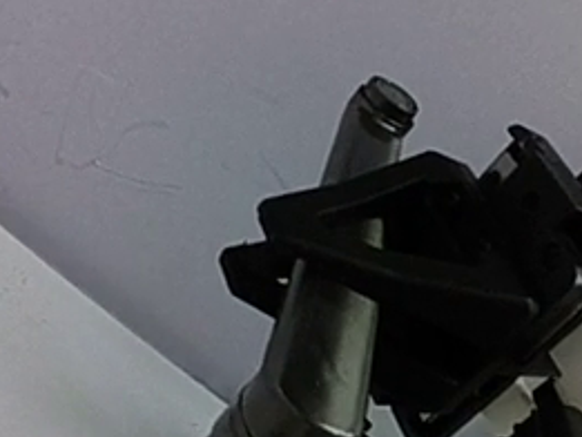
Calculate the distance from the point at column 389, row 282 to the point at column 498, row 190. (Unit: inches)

approx 2.5 inches

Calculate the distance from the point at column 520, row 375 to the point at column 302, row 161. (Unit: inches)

approx 20.2 inches

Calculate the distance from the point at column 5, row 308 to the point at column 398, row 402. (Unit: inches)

approx 21.1 inches

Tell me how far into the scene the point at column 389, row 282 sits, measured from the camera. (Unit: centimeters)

19.6 centimeters or so.

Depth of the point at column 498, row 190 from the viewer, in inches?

About 9.3 inches.

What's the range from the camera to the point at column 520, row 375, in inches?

Looks like 9.3 inches.

